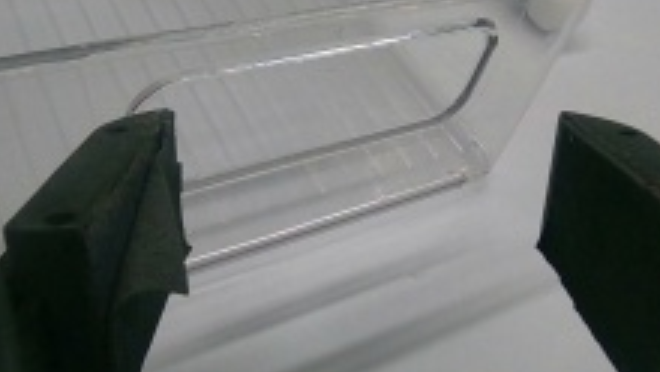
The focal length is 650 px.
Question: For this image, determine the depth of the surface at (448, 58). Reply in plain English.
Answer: I'd say 25.1 cm.

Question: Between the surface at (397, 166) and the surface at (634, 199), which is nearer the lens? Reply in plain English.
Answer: the surface at (634, 199)

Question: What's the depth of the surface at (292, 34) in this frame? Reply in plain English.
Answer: Estimated at 12.0 cm.

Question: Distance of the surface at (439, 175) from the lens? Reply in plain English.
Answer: About 21.2 cm from the camera.

